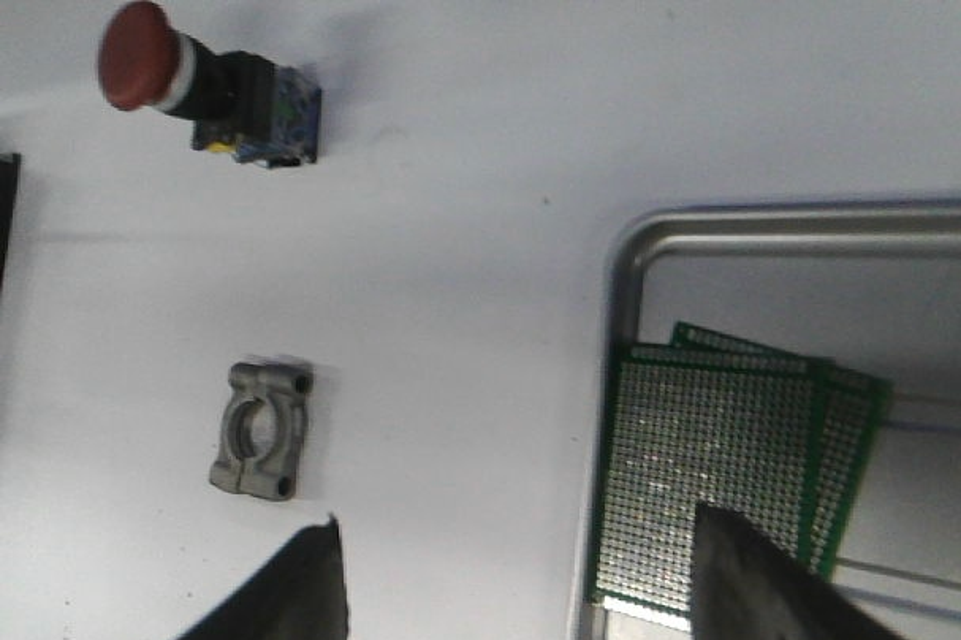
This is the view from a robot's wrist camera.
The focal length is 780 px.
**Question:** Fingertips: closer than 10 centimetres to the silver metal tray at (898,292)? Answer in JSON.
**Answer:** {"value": false}

